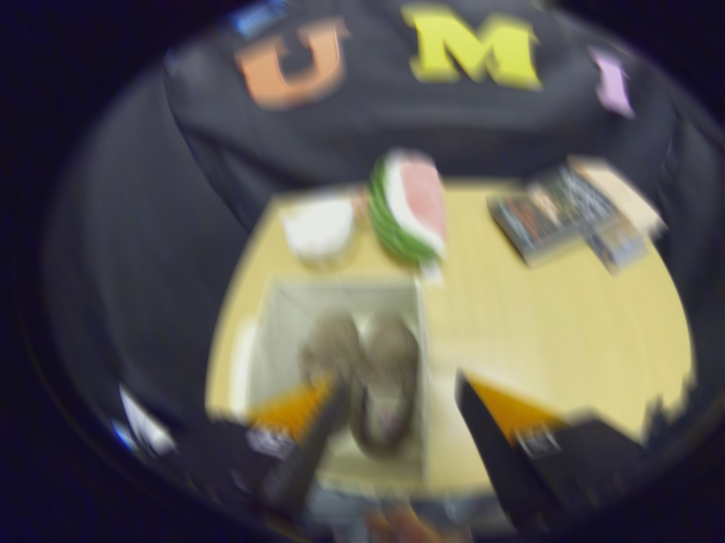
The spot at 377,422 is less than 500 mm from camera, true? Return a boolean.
true
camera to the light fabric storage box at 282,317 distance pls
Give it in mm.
306
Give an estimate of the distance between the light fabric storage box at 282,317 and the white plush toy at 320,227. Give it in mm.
218
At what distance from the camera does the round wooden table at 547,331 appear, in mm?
314
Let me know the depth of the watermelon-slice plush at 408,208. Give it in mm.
394
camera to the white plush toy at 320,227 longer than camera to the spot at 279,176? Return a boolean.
false
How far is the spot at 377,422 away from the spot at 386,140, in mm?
755
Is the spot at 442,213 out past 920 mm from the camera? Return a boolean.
false
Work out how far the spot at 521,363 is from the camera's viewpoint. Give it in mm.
296
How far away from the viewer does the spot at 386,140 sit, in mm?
605
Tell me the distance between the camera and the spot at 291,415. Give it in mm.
95
